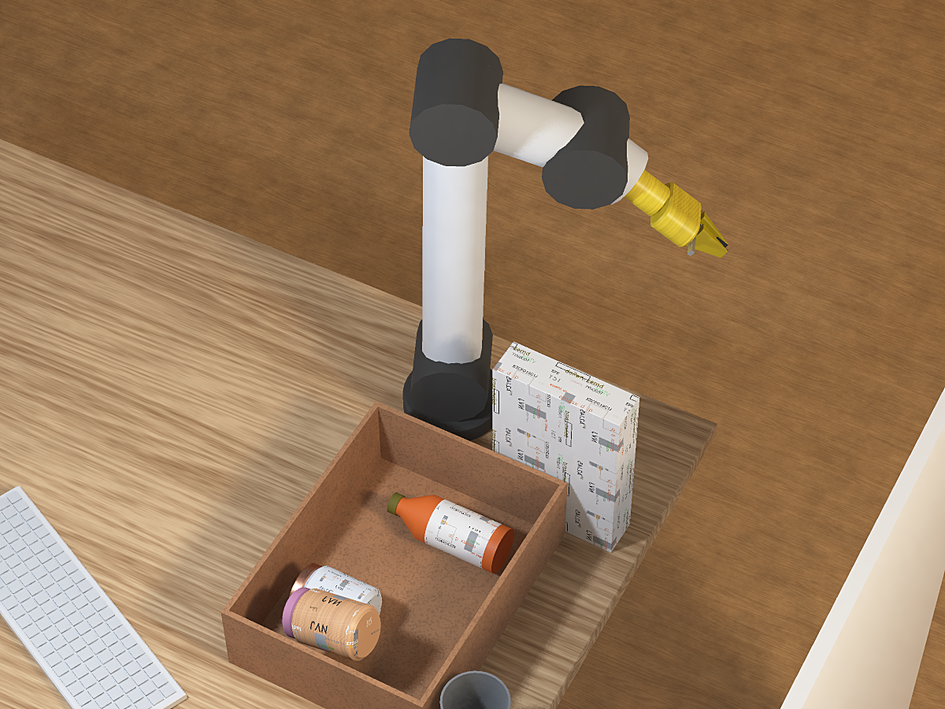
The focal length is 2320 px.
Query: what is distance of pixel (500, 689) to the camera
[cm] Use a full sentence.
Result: The range from the camera to pixel (500, 689) is 296 cm.
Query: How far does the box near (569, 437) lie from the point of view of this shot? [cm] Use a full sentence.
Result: Measured from the camera, the box near (569, 437) is 308 cm away.
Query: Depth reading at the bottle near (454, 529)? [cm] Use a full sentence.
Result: The distance between the lens and the bottle near (454, 529) is 317 cm.
